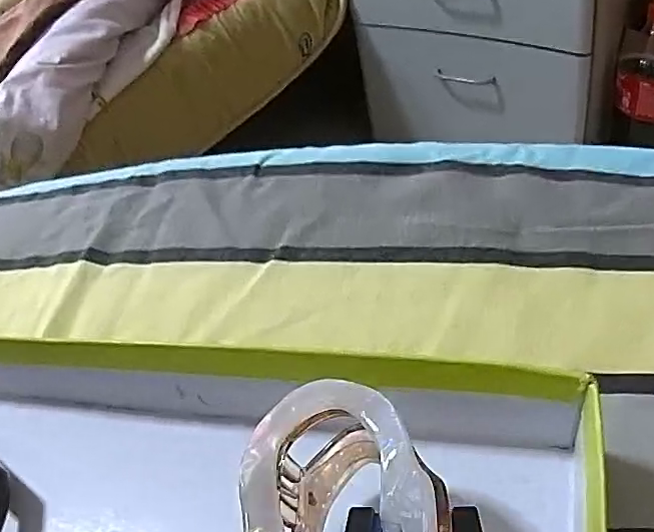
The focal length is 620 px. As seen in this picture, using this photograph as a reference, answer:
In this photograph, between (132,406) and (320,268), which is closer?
(132,406)

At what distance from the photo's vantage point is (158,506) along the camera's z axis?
16.9cm

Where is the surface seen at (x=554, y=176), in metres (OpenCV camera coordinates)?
(0.092, -0.039, 0.242)

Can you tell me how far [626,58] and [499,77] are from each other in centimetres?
21.0

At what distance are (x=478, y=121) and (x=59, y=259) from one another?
31.78 inches

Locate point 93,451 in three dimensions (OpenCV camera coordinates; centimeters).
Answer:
(-7.9, 5.8, 18.8)

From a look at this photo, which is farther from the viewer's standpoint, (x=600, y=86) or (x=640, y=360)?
(x=600, y=86)

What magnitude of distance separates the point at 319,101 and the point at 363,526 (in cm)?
108.9

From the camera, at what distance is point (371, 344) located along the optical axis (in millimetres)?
200

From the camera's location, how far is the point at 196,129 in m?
0.809

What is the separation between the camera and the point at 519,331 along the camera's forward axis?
7.54 inches

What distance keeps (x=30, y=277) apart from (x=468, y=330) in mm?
199

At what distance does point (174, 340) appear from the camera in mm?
219

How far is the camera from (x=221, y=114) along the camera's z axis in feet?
2.742

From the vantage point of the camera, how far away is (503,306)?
0.199 metres

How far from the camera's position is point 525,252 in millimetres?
215

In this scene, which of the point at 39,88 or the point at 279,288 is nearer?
the point at 279,288
